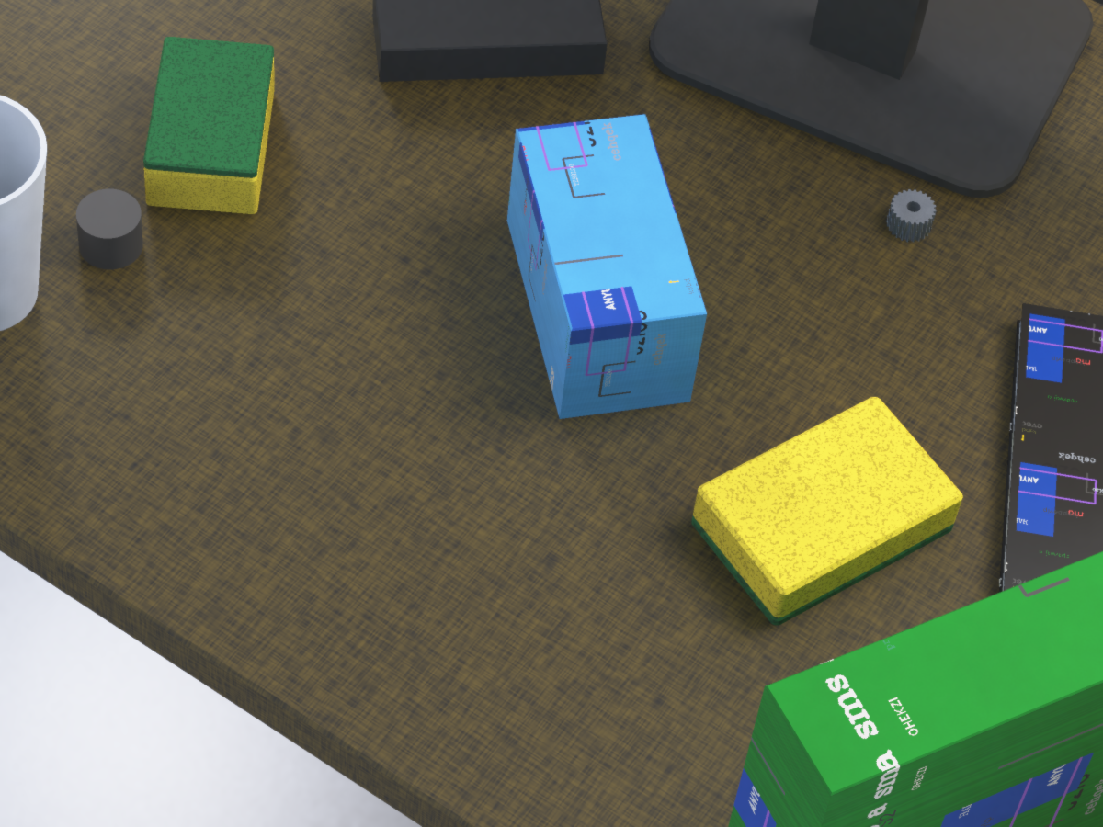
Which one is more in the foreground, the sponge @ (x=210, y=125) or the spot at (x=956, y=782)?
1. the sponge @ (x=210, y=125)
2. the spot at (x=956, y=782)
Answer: 2
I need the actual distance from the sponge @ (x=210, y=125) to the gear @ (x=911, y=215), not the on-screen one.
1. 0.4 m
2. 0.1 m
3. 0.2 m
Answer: 1
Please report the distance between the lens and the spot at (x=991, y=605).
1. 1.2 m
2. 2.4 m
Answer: 1
